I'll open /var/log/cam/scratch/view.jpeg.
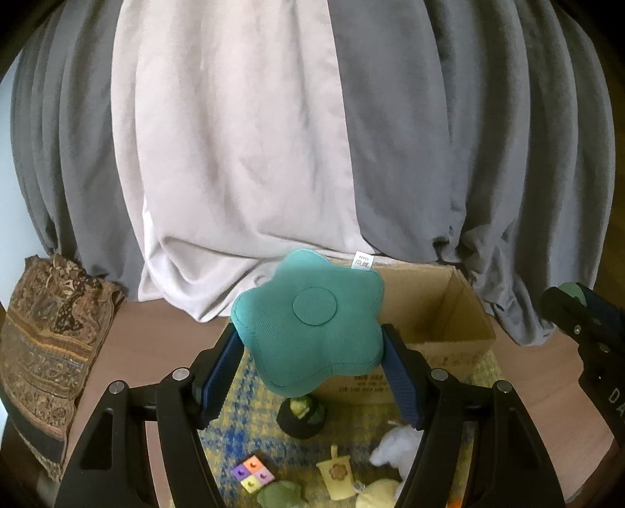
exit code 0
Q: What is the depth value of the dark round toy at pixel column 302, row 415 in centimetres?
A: approx. 24.8 cm
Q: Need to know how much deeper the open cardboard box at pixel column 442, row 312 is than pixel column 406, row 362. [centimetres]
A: approx. 27.6 cm
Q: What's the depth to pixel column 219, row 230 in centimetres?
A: approx. 36.7 cm
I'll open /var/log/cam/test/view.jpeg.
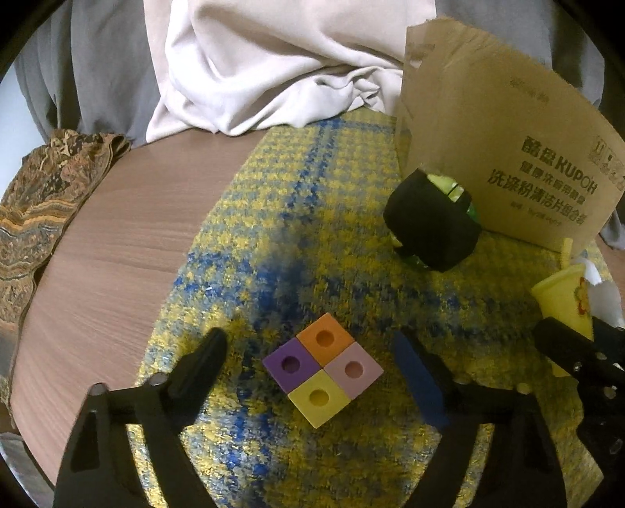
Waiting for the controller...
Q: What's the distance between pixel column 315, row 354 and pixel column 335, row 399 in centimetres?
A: approx. 2.2 cm
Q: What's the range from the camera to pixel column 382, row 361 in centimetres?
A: approx. 11.7 cm
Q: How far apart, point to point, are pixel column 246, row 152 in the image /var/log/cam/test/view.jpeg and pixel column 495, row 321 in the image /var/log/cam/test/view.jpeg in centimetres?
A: approx. 29.9 cm
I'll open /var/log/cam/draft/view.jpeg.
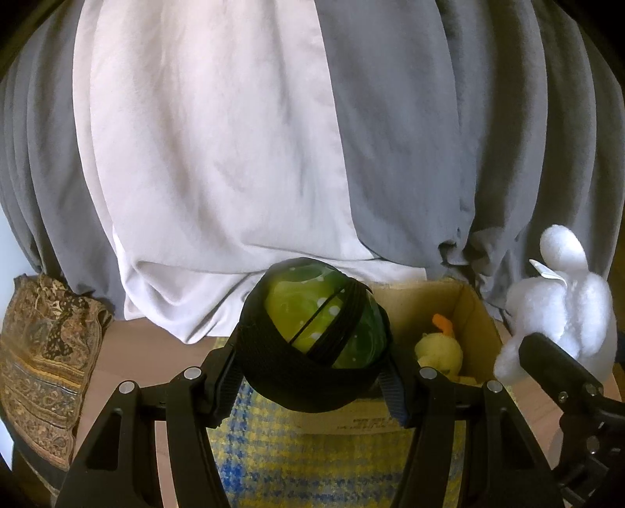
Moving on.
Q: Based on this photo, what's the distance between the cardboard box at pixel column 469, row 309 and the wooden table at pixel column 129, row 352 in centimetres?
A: approx. 62.1 cm
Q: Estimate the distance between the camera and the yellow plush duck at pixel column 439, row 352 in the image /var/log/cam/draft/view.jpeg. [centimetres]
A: approx. 26.0 cm
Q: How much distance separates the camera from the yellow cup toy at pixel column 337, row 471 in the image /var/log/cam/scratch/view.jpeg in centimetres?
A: approx. 19.9 cm
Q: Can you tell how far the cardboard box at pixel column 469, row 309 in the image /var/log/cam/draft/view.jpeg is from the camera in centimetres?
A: approx. 27.0 cm
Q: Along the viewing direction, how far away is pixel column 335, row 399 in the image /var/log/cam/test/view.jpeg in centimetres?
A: approx. 9.1 cm
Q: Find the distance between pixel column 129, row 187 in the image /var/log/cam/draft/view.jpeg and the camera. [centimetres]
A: approx. 22.6 cm
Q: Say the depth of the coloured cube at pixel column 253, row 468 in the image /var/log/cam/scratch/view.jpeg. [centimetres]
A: approx. 21.3 cm
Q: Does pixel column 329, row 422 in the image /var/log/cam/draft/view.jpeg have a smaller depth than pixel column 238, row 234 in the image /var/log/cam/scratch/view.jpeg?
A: yep
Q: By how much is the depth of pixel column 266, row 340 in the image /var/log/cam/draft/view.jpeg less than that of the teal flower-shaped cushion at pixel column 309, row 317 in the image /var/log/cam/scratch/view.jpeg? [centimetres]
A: 3.7 cm
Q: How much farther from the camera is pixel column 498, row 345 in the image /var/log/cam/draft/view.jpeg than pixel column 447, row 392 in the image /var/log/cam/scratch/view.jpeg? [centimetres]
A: 13.4 cm
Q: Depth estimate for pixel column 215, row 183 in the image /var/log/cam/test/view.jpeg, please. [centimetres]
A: approx. 22.4 cm
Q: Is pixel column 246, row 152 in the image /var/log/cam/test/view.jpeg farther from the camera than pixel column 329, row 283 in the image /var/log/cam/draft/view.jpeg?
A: yep
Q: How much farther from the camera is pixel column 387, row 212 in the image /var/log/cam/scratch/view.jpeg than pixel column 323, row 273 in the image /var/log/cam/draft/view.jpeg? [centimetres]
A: 35.9 cm
